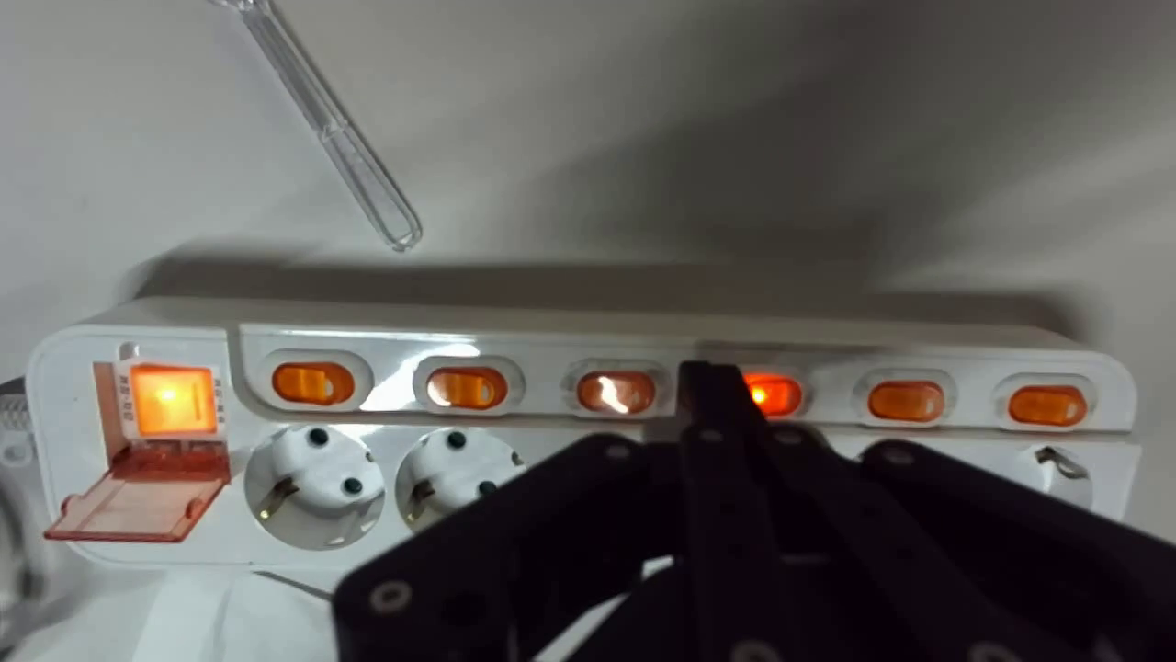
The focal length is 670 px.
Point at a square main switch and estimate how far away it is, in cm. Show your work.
Pixel: (173, 400)
Edge pixels: (132, 402), (214, 400)
Apparent span = sqrt((214 - 132)^2 + (402 - 400)^2) = 82 px
Real span: about 2.3 cm
Depth = focal length * real span / apparent span = 670 * 2.3 / 82 = 18.8 cm
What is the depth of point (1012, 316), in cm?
22.6
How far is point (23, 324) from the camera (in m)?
0.214
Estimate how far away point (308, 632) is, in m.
0.079
